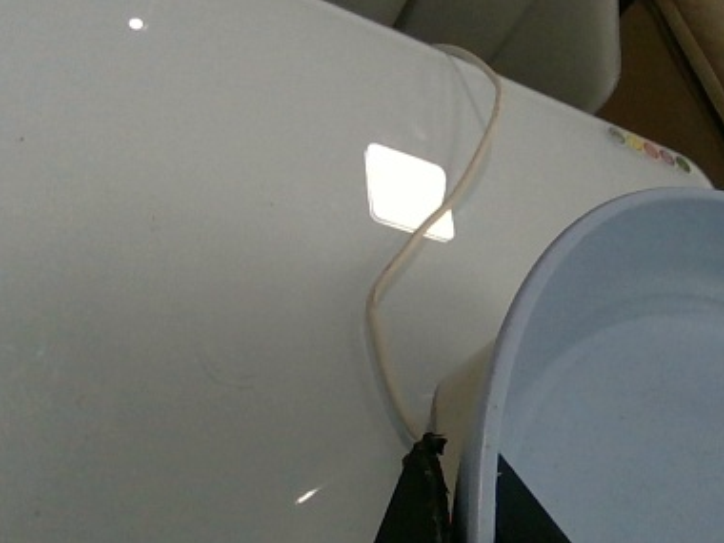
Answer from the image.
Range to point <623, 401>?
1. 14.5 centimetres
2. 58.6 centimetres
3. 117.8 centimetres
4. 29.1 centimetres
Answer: 1
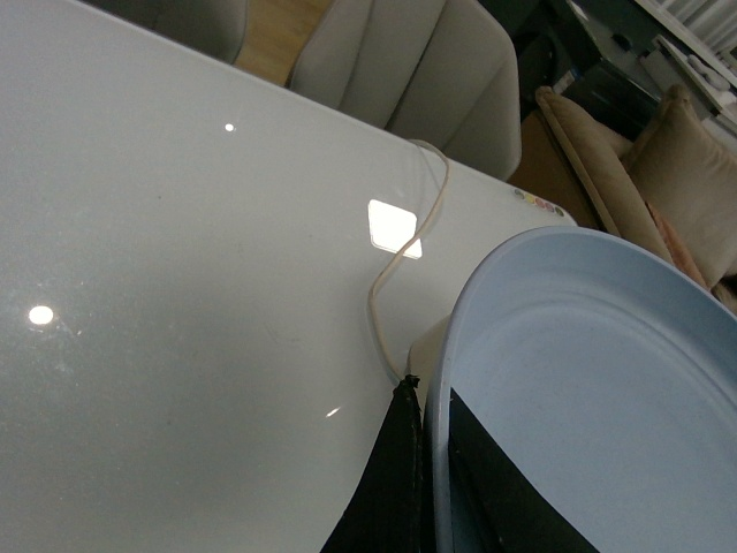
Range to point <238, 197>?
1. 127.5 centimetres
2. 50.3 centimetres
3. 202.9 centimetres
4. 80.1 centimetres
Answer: 2
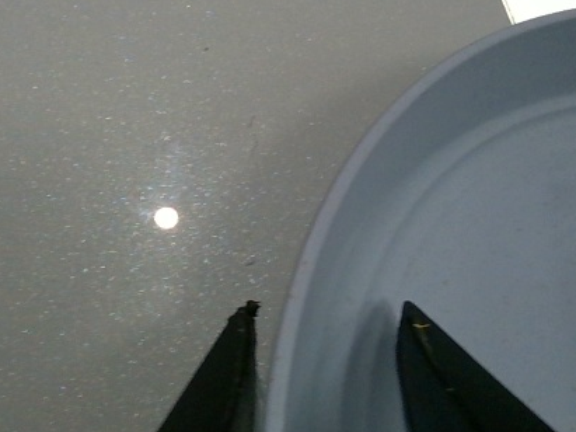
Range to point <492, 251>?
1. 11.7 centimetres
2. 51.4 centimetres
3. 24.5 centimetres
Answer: 1
